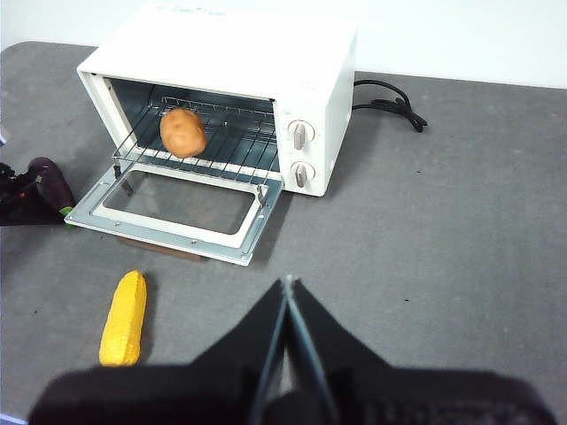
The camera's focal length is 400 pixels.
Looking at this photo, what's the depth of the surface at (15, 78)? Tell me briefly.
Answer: 91.3 centimeters, roughly.
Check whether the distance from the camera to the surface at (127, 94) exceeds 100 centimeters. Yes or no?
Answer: no
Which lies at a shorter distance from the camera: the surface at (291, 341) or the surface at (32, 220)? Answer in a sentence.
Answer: That would be the surface at (291, 341).
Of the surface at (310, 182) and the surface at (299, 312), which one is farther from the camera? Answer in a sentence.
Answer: The surface at (310, 182) is farther.
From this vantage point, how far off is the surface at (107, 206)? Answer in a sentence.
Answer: I'd estimate 66.5 centimeters.
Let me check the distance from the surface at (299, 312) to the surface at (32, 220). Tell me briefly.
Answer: About 61.7 centimeters.
